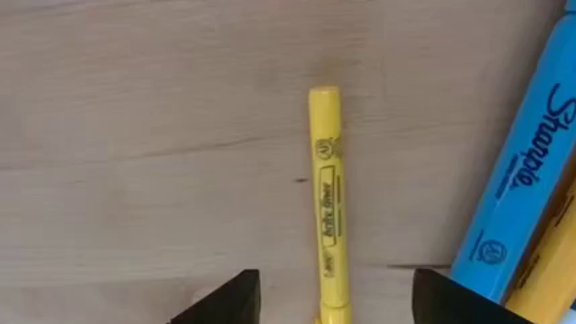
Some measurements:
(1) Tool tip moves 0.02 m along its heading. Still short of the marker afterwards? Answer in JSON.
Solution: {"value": true}
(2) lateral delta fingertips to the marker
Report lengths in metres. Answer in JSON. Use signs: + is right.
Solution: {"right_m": 0.006}
